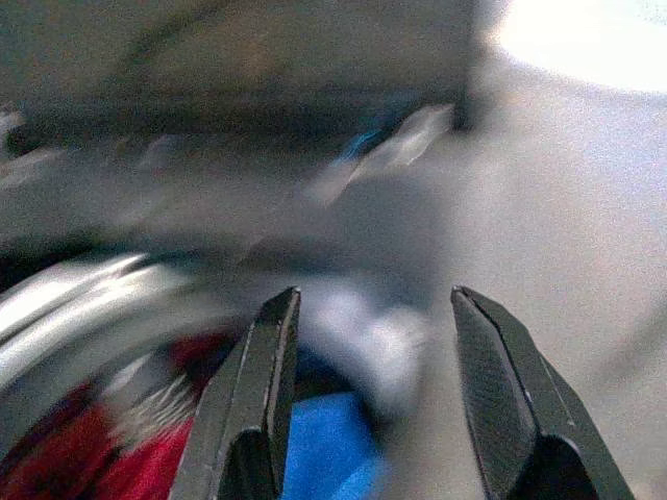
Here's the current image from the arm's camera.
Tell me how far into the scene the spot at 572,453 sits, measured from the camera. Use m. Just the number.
0.065
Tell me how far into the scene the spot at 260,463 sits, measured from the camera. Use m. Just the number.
0.070
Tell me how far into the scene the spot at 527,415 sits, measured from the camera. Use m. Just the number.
0.067
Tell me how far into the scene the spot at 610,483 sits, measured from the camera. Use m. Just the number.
0.061
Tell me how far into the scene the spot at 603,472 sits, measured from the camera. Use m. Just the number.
0.062
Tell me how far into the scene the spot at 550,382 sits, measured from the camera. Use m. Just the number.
0.075
